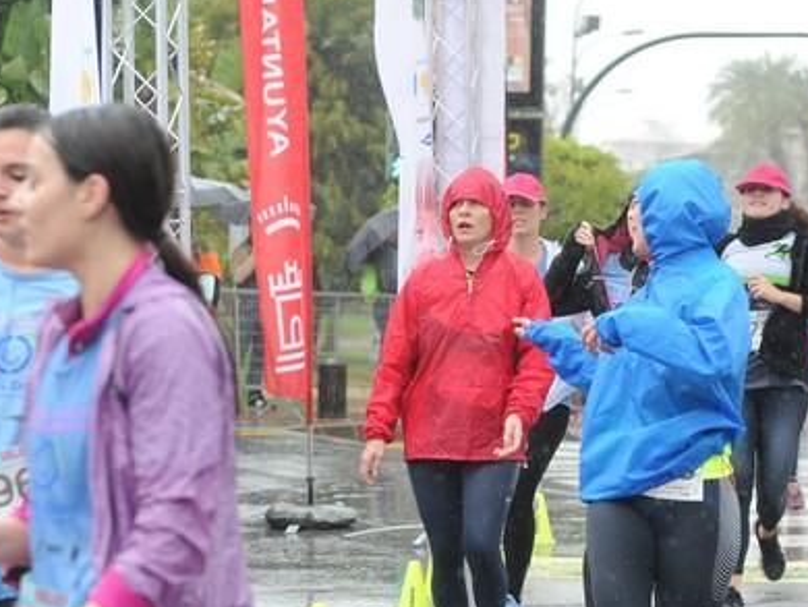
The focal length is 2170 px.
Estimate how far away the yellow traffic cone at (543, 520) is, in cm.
1294.5
